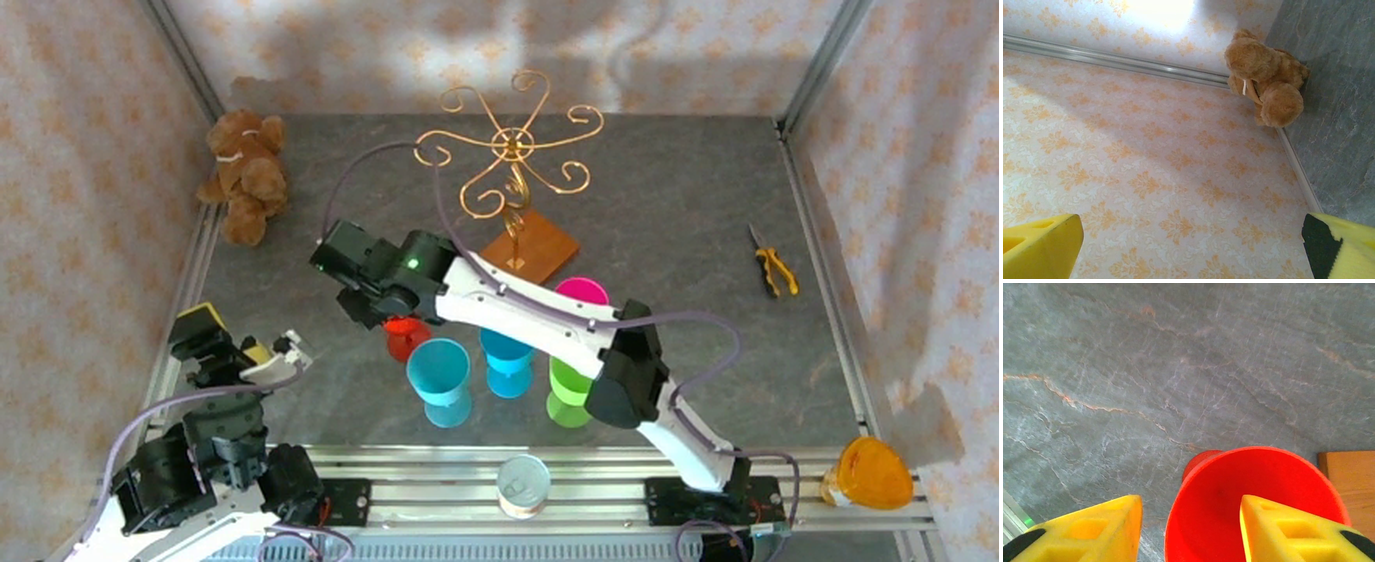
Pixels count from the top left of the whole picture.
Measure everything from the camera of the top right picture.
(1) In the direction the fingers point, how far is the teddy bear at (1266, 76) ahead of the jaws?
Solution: 34.6 cm
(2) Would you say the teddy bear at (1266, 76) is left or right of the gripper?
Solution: Right
